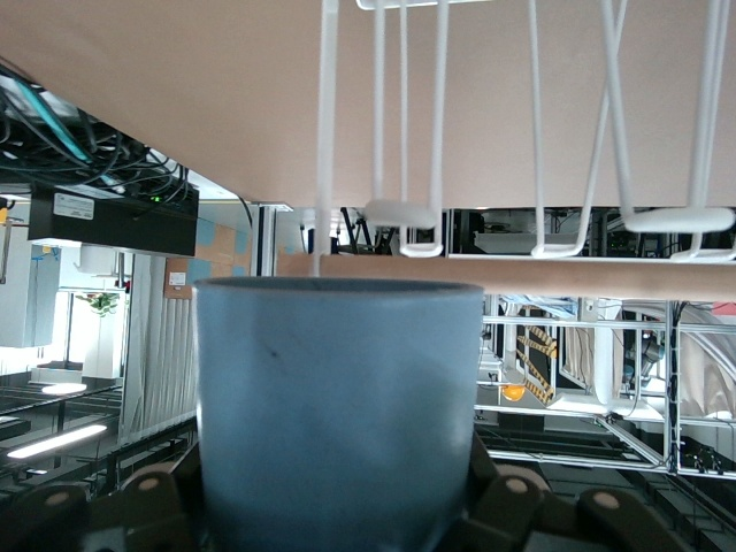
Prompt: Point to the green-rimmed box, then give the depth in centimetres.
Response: No green-rimmed box in view

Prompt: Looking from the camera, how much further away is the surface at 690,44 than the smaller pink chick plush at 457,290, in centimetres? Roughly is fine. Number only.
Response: Not in view

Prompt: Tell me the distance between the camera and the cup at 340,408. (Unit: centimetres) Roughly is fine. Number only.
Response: 9

